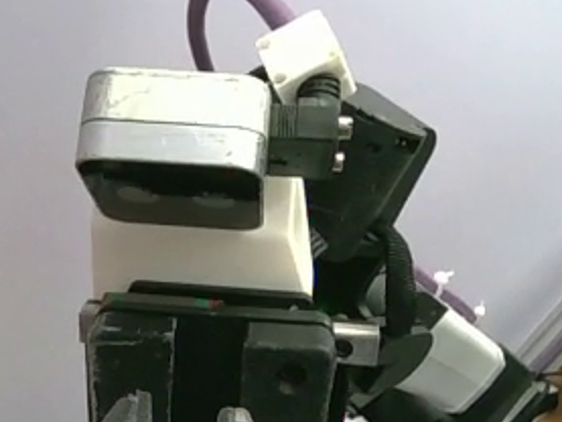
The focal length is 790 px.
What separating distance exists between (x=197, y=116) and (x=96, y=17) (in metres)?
0.547

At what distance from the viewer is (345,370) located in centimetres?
21.4

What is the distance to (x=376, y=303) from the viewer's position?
328 mm

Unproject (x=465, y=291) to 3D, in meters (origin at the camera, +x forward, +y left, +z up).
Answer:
(0.727, -0.167, -0.074)

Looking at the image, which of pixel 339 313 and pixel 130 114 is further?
pixel 339 313

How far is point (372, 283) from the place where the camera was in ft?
1.060

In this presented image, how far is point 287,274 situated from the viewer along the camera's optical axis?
20.5 centimetres

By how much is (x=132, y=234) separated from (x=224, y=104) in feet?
0.166

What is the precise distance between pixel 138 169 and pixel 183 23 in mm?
538

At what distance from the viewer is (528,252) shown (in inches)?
28.62

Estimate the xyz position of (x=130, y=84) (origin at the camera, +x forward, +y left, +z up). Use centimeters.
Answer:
(17.0, 3.2, 2.7)

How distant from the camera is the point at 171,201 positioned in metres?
0.186

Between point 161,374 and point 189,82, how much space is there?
2.75 inches

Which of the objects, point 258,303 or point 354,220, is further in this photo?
point 354,220

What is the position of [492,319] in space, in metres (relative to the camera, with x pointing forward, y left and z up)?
(0.734, -0.193, -0.101)

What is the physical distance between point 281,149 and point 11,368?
2.034 feet

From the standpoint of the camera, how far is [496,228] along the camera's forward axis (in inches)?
28.33

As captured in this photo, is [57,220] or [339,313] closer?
[339,313]

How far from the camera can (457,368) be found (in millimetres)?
489

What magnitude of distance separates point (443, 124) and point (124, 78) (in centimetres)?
54.7

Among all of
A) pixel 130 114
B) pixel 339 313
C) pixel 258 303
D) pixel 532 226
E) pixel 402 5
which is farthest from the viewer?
pixel 532 226

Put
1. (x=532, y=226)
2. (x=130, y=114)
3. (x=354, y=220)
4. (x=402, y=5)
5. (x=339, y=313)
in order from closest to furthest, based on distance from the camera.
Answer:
(x=130, y=114), (x=354, y=220), (x=339, y=313), (x=402, y=5), (x=532, y=226)

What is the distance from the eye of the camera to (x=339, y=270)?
12.52 inches
